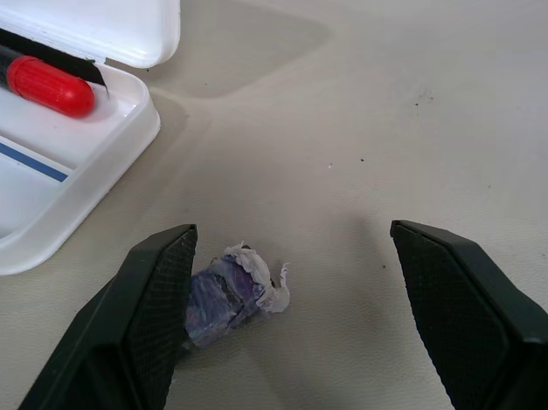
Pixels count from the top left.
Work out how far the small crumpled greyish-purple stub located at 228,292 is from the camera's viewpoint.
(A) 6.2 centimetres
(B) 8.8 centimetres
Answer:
(B)
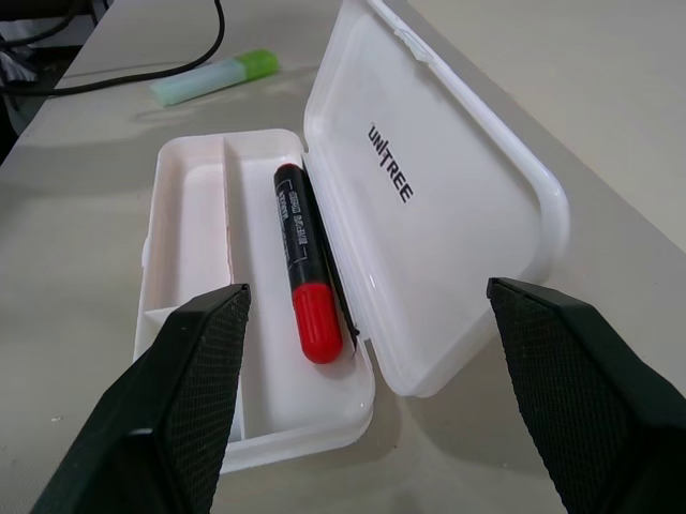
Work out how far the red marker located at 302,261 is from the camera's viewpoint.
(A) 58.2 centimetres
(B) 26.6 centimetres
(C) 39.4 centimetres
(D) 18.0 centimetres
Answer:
(D)
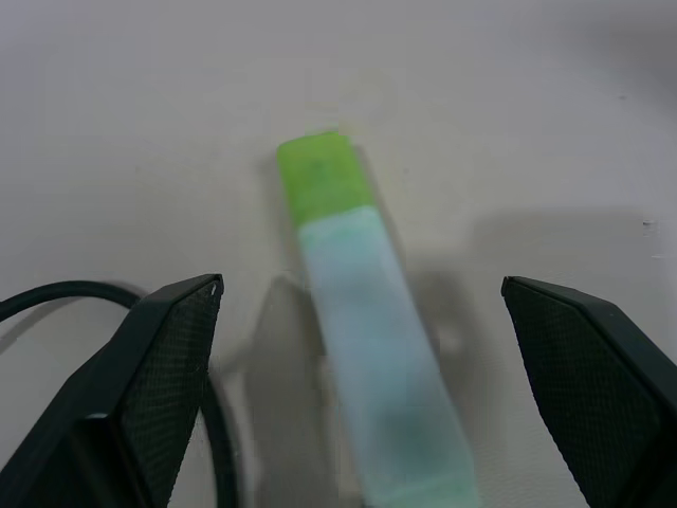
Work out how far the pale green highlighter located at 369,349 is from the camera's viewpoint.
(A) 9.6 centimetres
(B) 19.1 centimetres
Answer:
(A)
